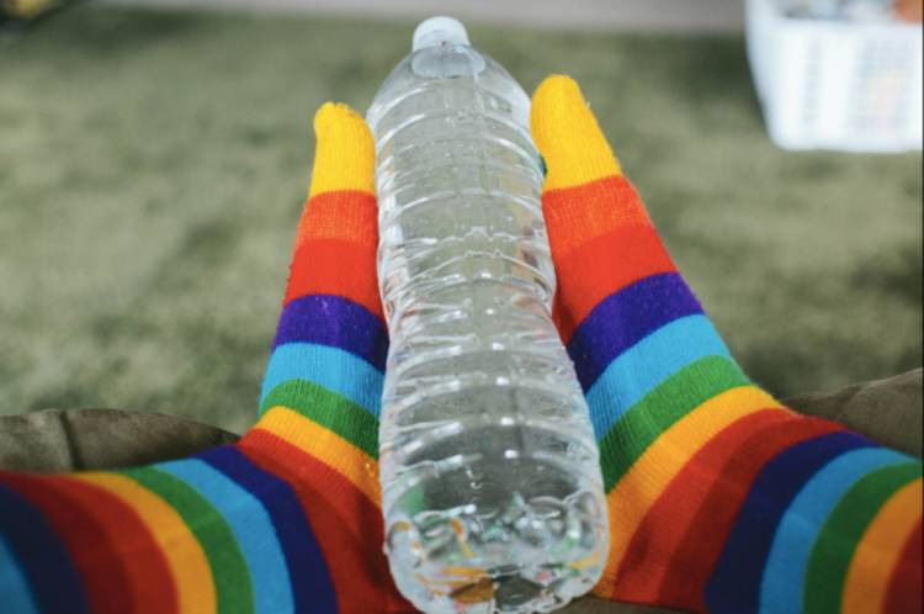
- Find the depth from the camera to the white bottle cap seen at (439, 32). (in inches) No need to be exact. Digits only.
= 37
